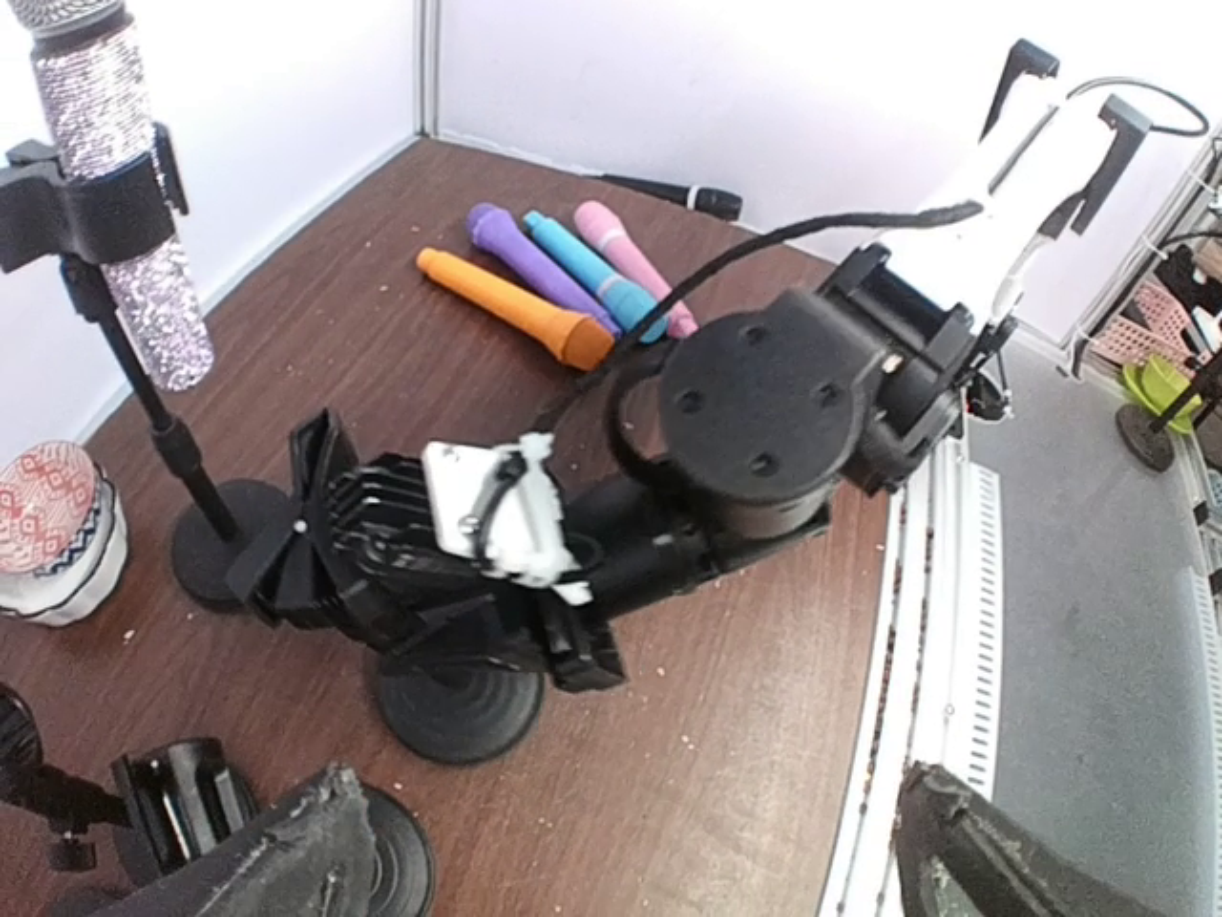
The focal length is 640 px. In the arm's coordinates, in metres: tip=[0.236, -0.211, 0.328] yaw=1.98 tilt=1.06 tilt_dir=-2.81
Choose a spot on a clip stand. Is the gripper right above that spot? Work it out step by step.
Clip stand: at (104, 220)
Spot straight below the gripper: (564, 867)
Error right in the picture ~ -0.201 m
Error up in the picture ~ 0.167 m
Picture right, in the arm's axes = (cos(yaw), sin(yaw)) = (cos(1.98), sin(1.98)) = (-0.398, 0.917)
Picture up, in the arm's axes = (-sin(yaw), cos(yaw)) = (-0.917, -0.398)
Move = error right * picture right + error up * picture up = -0.201 * (-0.398, 0.917) + 0.167 * (-0.917, -0.398) = (-0.073, -0.251) m
New position = tip + move = (0.236, -0.211) + (-0.073, -0.251) = (0.163, -0.462) m
Distance to move = sqrt((-0.073)**2 + (-0.251)**2) = 0.261 m
Lined up (within 0.02 m)? 0.261 >= 0.02, so no
